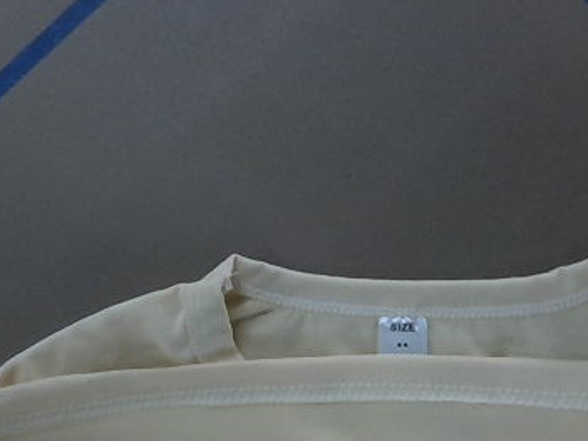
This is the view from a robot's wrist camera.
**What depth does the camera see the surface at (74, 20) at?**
It's roughly 14.2 inches from the lens.

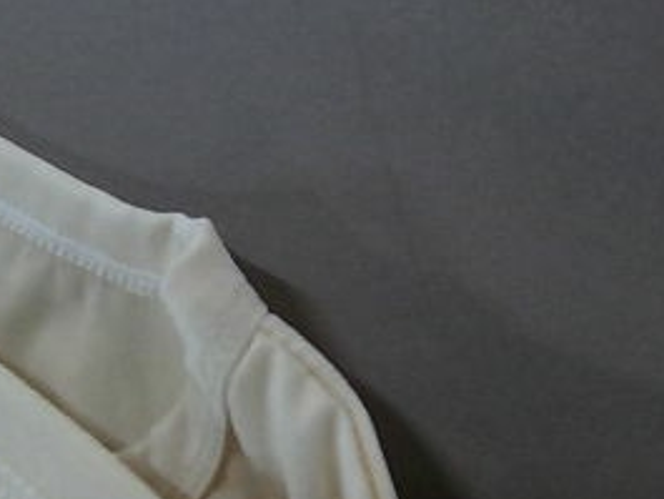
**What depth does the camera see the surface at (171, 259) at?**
It's roughly 8.5 inches from the lens.

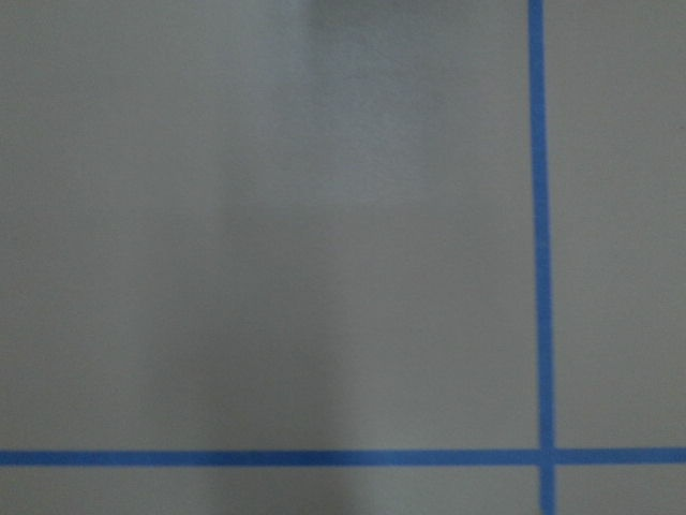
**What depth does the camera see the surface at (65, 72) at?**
It's roughly 13.3 inches from the lens.

